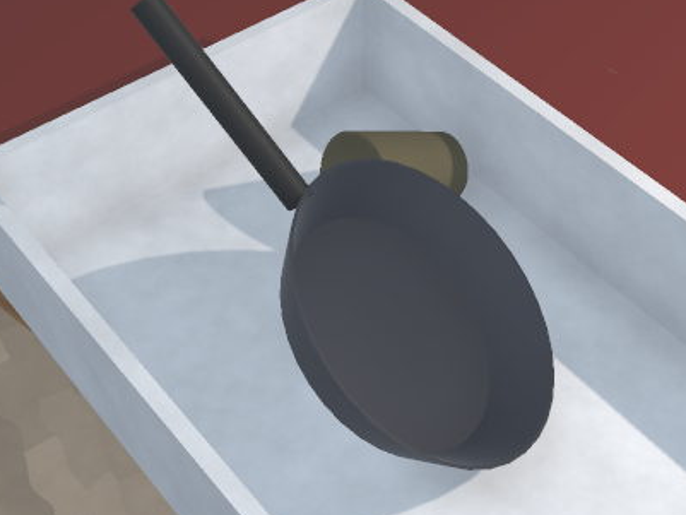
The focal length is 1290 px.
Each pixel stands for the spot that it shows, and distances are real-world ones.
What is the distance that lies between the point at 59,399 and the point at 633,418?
1.195 meters

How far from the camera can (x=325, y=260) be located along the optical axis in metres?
0.923

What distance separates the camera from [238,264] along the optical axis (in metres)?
1.065

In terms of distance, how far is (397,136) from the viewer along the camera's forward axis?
1.040m

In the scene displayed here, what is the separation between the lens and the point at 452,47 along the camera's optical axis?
41.97 inches

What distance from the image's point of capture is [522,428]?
3.021ft

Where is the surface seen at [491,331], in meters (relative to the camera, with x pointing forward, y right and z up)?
(0.989, 0.114, -0.056)

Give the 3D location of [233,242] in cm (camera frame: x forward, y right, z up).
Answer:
(108.2, -9.2, 1.3)

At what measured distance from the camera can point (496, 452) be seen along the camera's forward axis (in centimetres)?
89.4

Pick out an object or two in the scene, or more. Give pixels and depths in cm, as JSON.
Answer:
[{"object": "pan", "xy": [392, 293], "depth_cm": 95.0}]

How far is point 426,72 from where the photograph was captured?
1.112m

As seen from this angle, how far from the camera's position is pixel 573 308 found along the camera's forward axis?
1024 millimetres

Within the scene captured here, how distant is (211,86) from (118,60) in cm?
43.3

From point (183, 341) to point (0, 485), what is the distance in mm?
955
